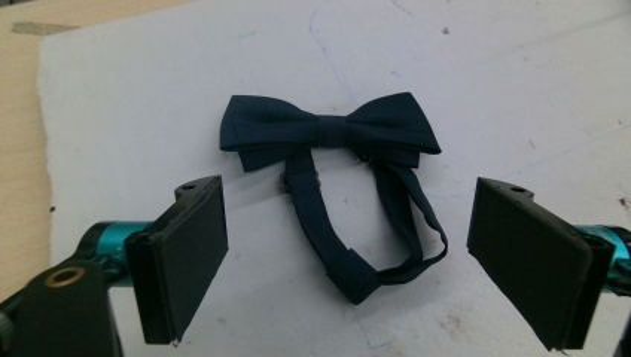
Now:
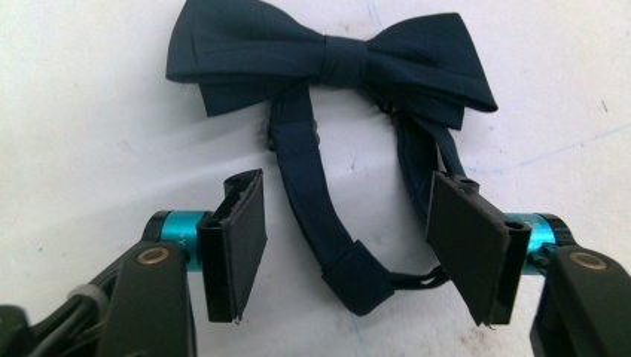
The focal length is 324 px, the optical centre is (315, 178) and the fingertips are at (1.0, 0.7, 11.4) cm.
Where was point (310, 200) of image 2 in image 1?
[315, 223]
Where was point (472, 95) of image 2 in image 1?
[422, 144]
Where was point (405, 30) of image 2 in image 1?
[372, 107]
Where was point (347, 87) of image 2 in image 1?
[336, 147]
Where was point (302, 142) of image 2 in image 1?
[308, 184]
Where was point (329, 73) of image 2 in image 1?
[322, 139]
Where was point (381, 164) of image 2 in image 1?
[366, 197]
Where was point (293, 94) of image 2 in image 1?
[300, 154]
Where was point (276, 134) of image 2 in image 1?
[289, 181]
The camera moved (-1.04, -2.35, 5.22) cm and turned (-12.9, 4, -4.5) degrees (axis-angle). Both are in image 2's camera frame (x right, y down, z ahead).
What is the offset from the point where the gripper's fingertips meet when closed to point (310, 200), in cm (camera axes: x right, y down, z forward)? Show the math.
Match in image 1: (315, 223)
Lens distortion: small
With the camera's turn undone = (315, 223) rotated by (12.9, -4, 4.5) degrees = (292, 149)
Disparity in y = 149 - 200 = -51 px
Pixels from centre = 149 - 178 = -29 px
Depth = (focal length * move down - pixels from centre * move ahead) / disparity = (324 * (-2.35) - (-29) * 5.22) / (-51) = (-761.4 - (-151.38)) / (-51) = -610.02 / (-51) = 12.0 cm
Right of the camera = (x - centre x) * depth / focal length = (310 - 315) * 12.0 / 324 = -0.2 cm
Down from the camera = (y - centre y) * depth / focal length = (200 - 178) * 12.0 / 324 = 0.8 cm
Offset = (right, down, depth) - fingertips = (-0.2, 0.8, 12.0) - (1.0, 0.7, 11.4) = (-1.2, 0.1, 0.6) cm
Between the fingers? maybe
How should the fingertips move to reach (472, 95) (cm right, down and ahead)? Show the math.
Match in image 1: (422, 144)
Lens distortion: small
With the camera's turn undone = (422, 144) rotated by (12.9, -4, 4.5) degrees = (407, 77)
Disparity in x = 407 - 472 = -65 px
Pixels from centre = 407 - 315 = 92 px
Depth = (focal length * move right - pixels from centre * move ahead) / disparity = (324 * (-1.04) - 92 * 5.22) / (-65) = (-336.96 - 480.24) / (-65) = -817.2 / (-65) = 12.6 cm
Right of the camera = (x - centre x) * depth / focal length = (472 - 315) * 12.6 / 324 = 6.1 cm
Down from the camera = (y - centre y) * depth / focal length = (95 - 178) * 12.6 / 324 = -3.2 cm
Offset = (right, down, depth) - fingertips = (6.1, -3.2, 12.6) - (1.0, 0.7, 11.4) = (5.1, -3.9, 1.2) cm
Between the fingers? no
